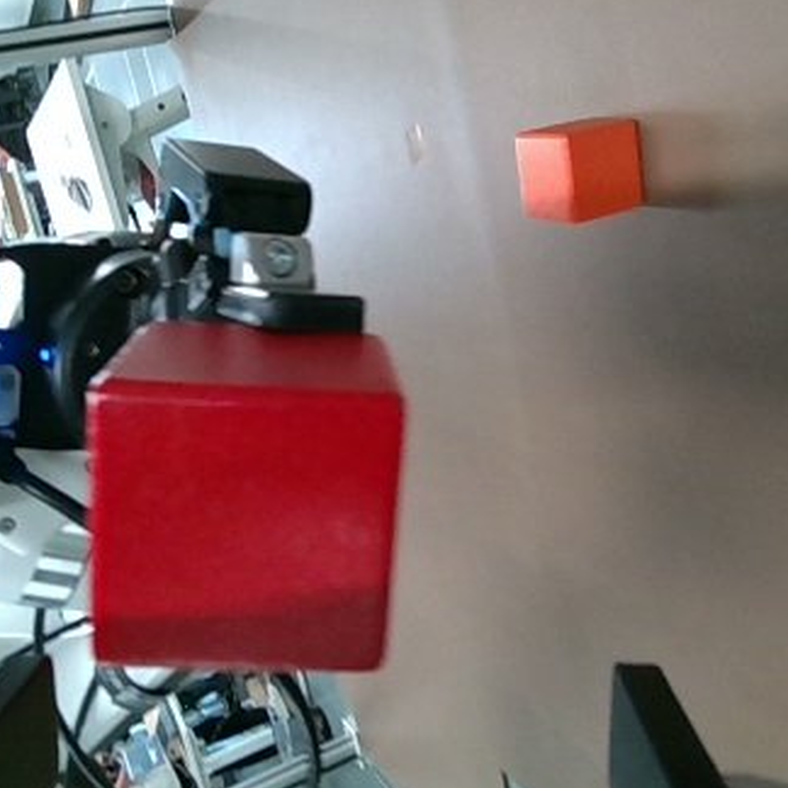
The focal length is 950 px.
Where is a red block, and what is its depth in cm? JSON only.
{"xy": [244, 446], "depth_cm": 17.2}
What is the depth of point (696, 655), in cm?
61.1
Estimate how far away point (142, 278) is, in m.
0.322
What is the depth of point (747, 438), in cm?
51.3
